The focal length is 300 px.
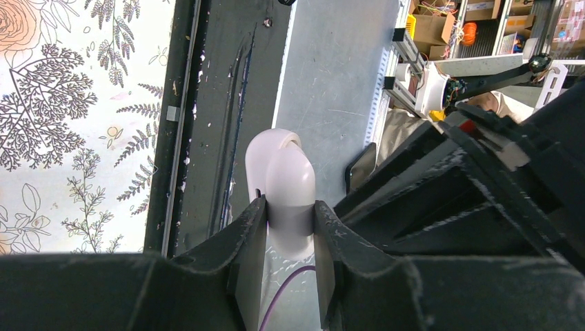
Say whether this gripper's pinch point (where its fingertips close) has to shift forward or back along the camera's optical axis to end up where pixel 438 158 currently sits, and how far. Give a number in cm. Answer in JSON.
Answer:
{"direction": "back", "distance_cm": 3.0}

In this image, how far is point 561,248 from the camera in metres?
0.113

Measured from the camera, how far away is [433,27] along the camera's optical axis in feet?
9.242

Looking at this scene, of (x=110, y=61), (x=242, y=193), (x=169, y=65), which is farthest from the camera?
(x=242, y=193)

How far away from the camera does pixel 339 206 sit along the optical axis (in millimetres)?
185

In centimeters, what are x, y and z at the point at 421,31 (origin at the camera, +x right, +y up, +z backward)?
(123.9, 133.0, -284.9)

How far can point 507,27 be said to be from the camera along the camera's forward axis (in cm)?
307.5

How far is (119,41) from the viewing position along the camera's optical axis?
21.9cm

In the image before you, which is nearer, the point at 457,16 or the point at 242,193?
the point at 242,193

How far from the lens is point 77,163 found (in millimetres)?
214

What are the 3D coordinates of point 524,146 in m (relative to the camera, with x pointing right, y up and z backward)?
(0.080, 0.008, -0.102)

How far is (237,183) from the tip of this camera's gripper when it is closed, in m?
0.212

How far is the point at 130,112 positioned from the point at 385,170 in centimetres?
20.1

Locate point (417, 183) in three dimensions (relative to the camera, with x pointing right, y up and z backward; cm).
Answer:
(5.1, -0.6, -12.2)

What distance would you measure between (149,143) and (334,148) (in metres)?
0.360

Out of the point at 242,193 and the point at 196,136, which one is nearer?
the point at 196,136

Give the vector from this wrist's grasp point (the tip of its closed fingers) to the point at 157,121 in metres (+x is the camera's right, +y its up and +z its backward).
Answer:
(-0.117, 0.060, -0.108)

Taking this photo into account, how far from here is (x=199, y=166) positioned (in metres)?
0.304

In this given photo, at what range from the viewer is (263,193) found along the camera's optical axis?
0.477 feet

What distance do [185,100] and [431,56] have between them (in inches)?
125.25

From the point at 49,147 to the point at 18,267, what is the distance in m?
0.214

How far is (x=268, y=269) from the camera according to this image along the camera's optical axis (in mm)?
456

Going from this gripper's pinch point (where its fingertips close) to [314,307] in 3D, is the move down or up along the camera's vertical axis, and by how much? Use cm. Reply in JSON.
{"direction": "down", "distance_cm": 28.4}

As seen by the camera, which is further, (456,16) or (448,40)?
(456,16)

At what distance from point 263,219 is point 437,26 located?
130.66 inches

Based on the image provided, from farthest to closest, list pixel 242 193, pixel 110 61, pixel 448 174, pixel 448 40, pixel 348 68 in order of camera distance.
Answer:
pixel 448 40 > pixel 348 68 > pixel 242 193 > pixel 110 61 > pixel 448 174

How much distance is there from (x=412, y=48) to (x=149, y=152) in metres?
0.703
